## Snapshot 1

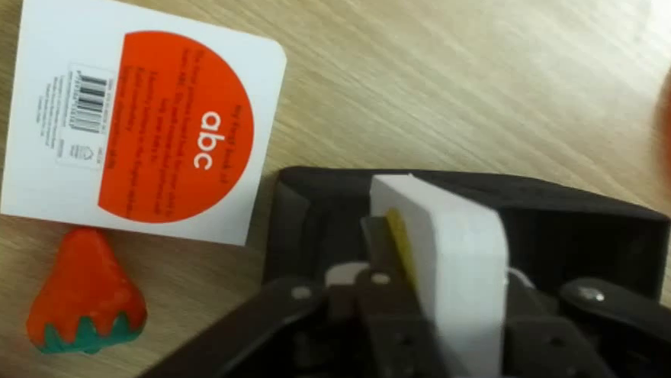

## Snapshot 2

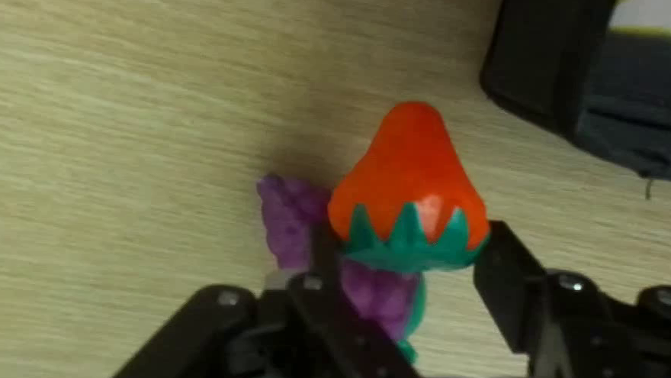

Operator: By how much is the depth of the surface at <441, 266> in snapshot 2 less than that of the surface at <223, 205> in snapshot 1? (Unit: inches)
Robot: 3.5
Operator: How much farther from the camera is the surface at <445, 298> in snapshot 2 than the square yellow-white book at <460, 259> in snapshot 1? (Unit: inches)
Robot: 5.3
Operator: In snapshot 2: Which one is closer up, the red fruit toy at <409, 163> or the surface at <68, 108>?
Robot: red fruit toy at <409, 163>
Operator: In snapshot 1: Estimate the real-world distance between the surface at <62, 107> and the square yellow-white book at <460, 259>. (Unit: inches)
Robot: 6.7
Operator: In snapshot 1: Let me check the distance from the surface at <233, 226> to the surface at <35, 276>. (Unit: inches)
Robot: 3.4
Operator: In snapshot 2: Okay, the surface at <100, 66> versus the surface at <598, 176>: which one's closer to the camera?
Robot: surface at <100, 66>
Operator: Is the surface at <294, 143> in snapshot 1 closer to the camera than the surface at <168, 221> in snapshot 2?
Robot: no
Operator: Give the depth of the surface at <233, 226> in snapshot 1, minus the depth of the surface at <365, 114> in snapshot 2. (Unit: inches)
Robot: 1.4
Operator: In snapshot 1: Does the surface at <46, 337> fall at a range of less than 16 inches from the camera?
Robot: yes
